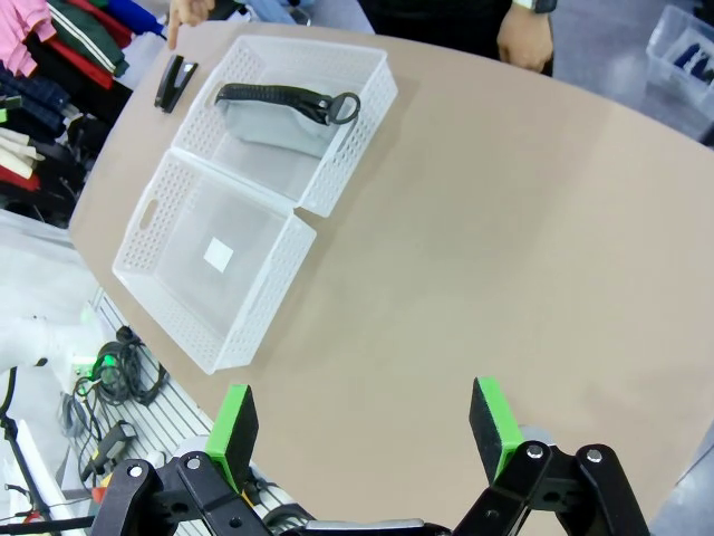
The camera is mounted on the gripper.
[request] Give me the depth of point (572,369). [inches] Format: JSON
[reply] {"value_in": 13.7}
[request] Work out how far point (572,369) is from point (424,372). [inches] Format: JSON
[reply] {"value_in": 6.0}
[request] Checking: how far is point (645,481) from point (248,16)? [inches] Format: JSON
[reply] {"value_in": 86.5}
[request] Estimate, in the real 3D scene, the distance from point (383,336) to point (398,505). [inches] Format: JSON
[reply] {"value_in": 7.5}
[request] Compared with point (645,481), is point (459,107) farther from the camera? Format: JSON
[reply] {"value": true}
[request] i need the depth for point (424,372)
[inches] Format: JSON
[reply] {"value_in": 16.2}
[request] Find the depth of point (248,16). [inches] Format: JSON
[reply] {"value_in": 66.0}
